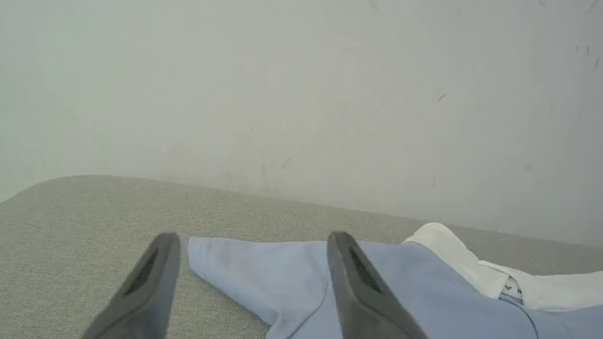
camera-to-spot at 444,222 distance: 0.639 metres.
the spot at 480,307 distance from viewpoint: 0.282 metres.
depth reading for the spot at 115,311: 0.072 metres.
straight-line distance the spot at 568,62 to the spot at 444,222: 0.281 metres.
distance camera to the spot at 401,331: 0.071 metres.
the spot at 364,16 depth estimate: 0.517 metres.
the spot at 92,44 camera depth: 0.557 metres.
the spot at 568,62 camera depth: 0.523 metres.
